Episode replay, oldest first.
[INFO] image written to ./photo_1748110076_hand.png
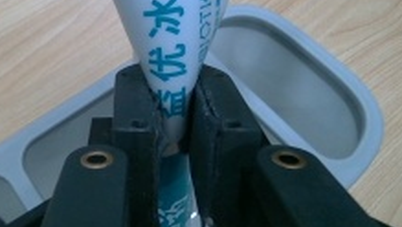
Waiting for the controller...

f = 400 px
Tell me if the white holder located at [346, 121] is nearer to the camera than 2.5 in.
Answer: no
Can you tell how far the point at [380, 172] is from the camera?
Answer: Somewhere near 10.5 in.
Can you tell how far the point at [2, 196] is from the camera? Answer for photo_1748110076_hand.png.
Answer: About 4.8 in.
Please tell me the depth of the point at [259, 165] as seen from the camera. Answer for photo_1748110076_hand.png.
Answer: Maybe 3.0 in.
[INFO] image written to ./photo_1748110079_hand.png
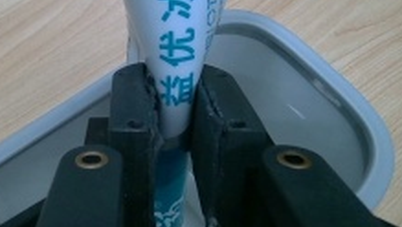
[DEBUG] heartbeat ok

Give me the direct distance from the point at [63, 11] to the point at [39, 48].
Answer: Looks like 1.3 in.
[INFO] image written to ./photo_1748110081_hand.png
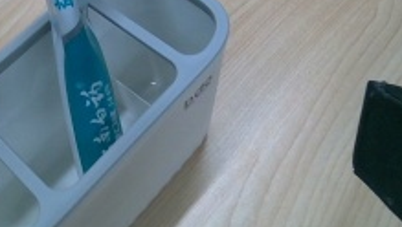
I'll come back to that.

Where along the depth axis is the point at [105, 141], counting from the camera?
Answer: It's 7.6 in away.
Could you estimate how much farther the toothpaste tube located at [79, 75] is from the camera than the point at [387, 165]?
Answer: That's about 2.9 in.
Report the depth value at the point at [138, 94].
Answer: Looks like 9.8 in.
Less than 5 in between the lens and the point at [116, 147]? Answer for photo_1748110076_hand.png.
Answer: yes
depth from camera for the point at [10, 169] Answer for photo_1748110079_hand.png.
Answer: Estimated at 4.4 in.
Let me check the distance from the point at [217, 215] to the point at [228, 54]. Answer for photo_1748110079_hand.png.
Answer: It's about 3.2 in.
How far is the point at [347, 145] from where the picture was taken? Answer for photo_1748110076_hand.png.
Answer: 5.9 in from the camera.
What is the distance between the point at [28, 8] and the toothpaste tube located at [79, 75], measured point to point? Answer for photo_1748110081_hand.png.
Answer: It comes to 7.8 in.
